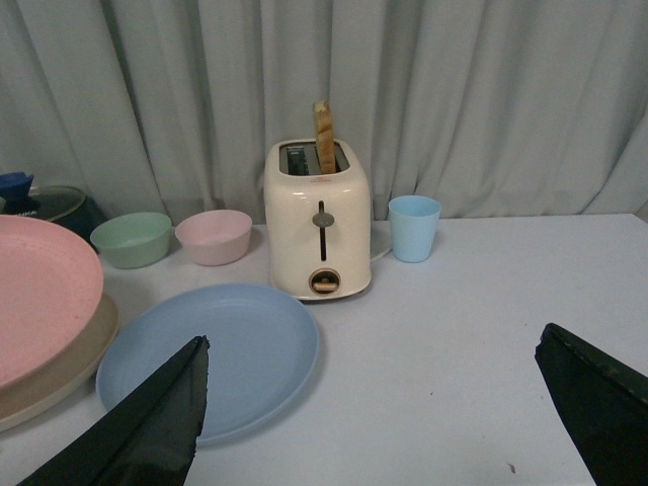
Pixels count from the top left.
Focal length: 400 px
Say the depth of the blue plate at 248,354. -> around 45.2 cm
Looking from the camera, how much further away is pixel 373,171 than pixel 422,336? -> around 18.6 cm
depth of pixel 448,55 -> around 56.1 cm
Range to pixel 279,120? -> around 61.3 cm
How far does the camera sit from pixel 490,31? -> around 55.2 cm
